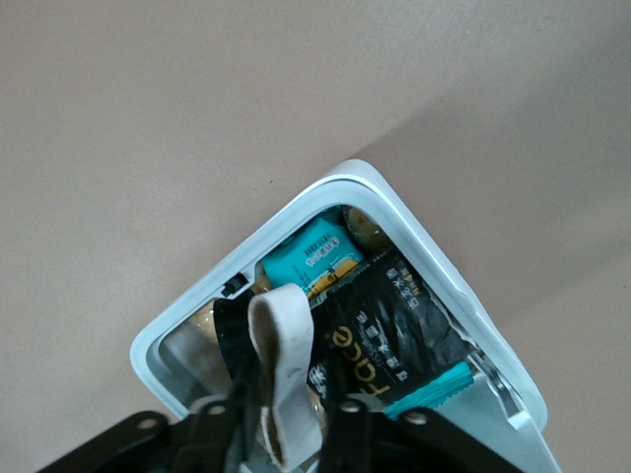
<question>Compared with the jaws, is the bin located at (345, 179) on the left or the right?</question>
<answer>Right</answer>
<question>How should the jaws travel relative to themselves to get to the black shiny snack packet located at (394, 340), in centimetres? No need to be exact. Don't use digits.</question>
<answer>Right: four centimetres / up: two centimetres / forward: zero centimetres</answer>
<question>What vertical jog, in the gripper's own frame, puts the fingertips in line with the bin located at (345, 179), in centimetres? No need to be exact. Don't use digits.</question>
<answer>Up: eight centimetres</answer>
<question>How far is the white looped scrap located at (287, 360) from my fingertips, in centimetres? No need to be exact. Don't use digits.</question>
<answer>Two centimetres</answer>
